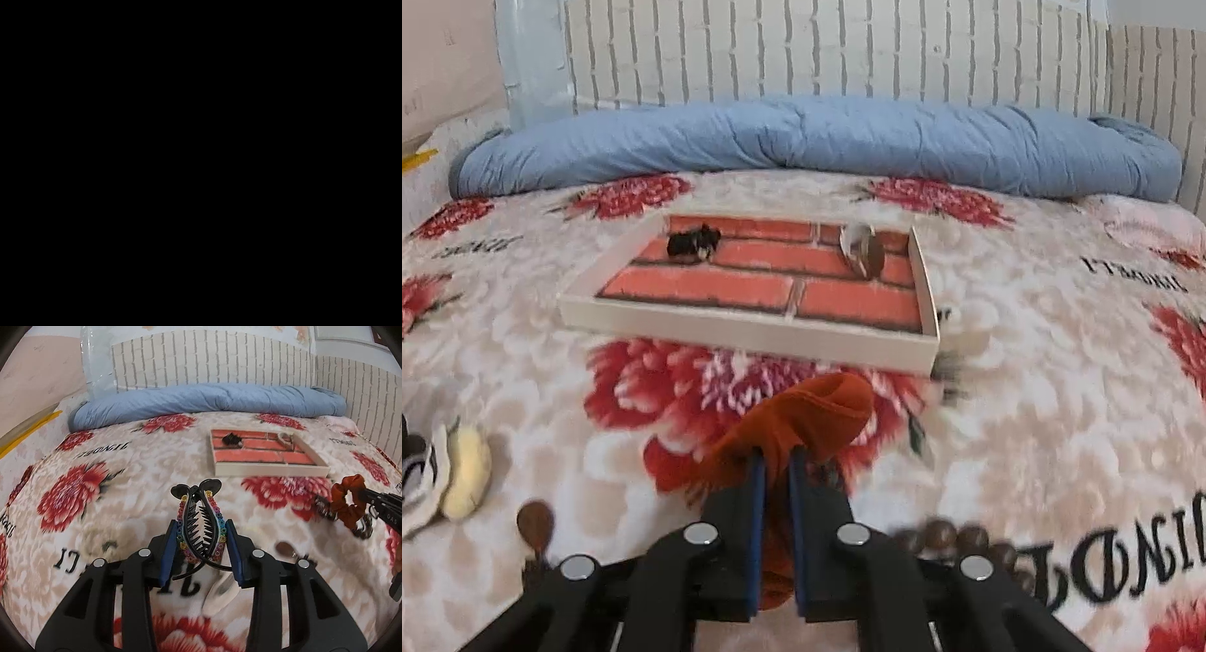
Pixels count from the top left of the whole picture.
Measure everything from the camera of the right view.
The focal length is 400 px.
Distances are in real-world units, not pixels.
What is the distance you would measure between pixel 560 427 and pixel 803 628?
0.207 metres

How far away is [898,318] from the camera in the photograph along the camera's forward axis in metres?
0.358

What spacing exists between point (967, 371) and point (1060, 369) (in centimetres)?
9.3

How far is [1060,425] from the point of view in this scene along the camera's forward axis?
24.8cm

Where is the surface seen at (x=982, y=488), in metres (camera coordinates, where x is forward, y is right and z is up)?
(0.214, 0.112, -0.098)

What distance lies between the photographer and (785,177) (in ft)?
2.466

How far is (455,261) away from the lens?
0.475 metres

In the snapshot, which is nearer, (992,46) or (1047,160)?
(1047,160)

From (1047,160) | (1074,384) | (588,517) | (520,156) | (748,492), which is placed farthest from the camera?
(520,156)

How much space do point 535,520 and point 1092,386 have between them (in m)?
0.423

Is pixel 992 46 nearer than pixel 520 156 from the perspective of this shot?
No

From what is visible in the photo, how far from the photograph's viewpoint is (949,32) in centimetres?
92.0

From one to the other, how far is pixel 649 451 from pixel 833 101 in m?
0.894

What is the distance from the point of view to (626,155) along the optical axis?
2.524 ft

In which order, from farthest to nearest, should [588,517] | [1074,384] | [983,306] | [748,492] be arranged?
[983,306], [1074,384], [588,517], [748,492]

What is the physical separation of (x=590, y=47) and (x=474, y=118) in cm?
44.4

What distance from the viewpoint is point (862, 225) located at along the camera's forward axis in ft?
1.514

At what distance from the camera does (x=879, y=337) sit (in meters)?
0.285

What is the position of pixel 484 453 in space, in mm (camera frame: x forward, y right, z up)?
(179, -196, -76)

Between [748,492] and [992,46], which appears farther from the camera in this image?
[992,46]

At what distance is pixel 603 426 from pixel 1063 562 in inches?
12.03

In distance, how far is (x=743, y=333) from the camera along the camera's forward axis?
300 millimetres

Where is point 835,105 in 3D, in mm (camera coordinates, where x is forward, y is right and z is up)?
(827, 80, 512)
